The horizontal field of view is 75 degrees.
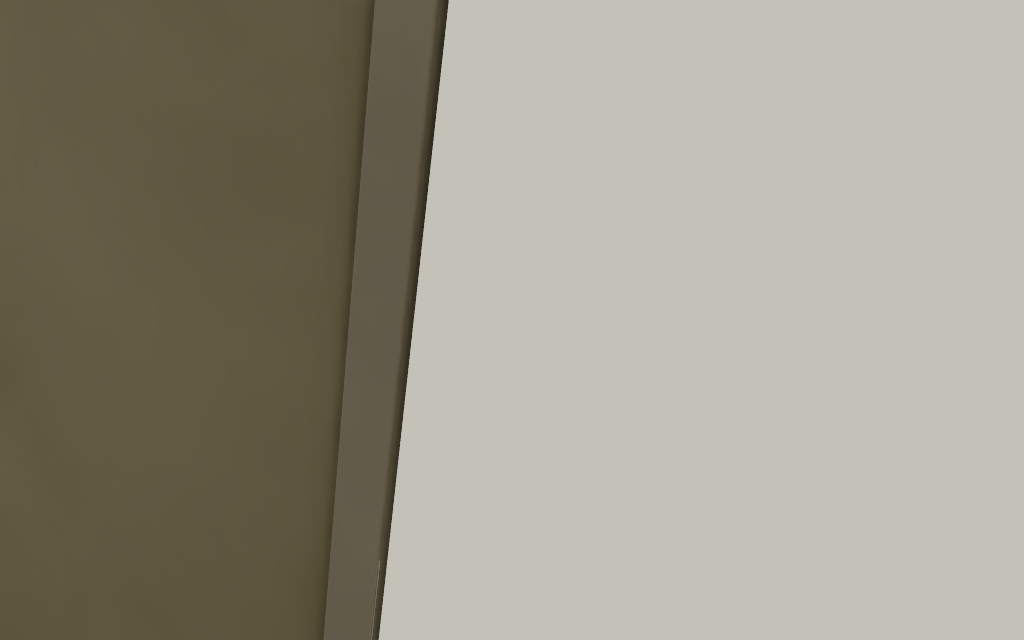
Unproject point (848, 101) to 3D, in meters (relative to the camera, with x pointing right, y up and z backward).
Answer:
(0.173, 0.112, -0.345)

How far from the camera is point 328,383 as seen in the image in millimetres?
490

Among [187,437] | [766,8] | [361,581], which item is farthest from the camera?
[187,437]

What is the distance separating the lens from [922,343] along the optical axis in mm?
361

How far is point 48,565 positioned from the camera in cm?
63.6

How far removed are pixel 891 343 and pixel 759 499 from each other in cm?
12.0

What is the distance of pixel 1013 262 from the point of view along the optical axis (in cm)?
34.0

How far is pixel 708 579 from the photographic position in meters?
0.431

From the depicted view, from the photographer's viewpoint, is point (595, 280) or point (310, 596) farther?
point (310, 596)

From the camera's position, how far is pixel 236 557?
560 mm

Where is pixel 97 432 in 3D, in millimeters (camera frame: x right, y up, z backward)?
(-355, -96, -574)

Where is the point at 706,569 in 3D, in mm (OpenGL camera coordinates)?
(125, -160, -429)

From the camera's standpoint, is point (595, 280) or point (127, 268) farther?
point (127, 268)

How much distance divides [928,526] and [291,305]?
43.0cm

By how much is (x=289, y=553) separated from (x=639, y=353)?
335mm

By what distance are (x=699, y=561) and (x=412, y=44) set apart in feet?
1.195

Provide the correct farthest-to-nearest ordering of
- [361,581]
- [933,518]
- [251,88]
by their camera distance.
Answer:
1. [361,581]
2. [251,88]
3. [933,518]

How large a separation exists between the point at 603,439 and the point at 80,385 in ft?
1.464

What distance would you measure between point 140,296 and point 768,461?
0.473 meters

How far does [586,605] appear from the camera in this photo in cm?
46.2

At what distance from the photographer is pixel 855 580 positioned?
0.402 meters

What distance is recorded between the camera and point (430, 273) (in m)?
0.438

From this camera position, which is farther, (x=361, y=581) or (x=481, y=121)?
(x=361, y=581)
